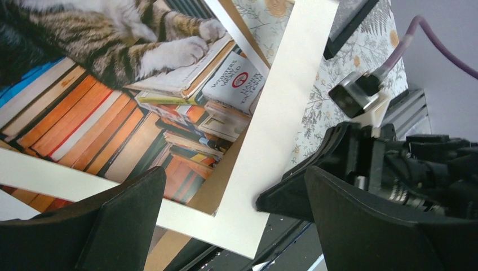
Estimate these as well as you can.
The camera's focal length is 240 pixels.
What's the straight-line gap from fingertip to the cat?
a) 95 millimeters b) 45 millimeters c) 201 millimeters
c) 201 millimeters
